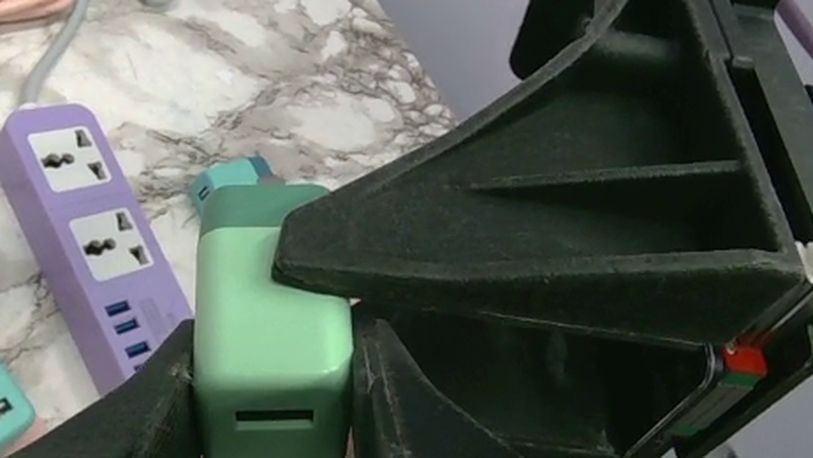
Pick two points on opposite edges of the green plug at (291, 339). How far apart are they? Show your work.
Physical size ≈ 2.5 cm
Opposite edges: (194, 339), (352, 339)
Apparent size = 352 - 194 = 158 px
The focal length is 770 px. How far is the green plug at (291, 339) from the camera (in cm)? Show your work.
Distance from the camera = focal length · physical size / apparent size = 770 · 2.5 / 158 = 12.2 cm
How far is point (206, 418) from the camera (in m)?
0.12
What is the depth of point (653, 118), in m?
0.15
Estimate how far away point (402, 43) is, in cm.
66.8
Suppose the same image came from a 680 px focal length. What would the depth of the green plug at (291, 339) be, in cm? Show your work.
Distance from the camera = focal length · physical size / apparent size = 680 · 2.5 / 158 = 10.8 cm
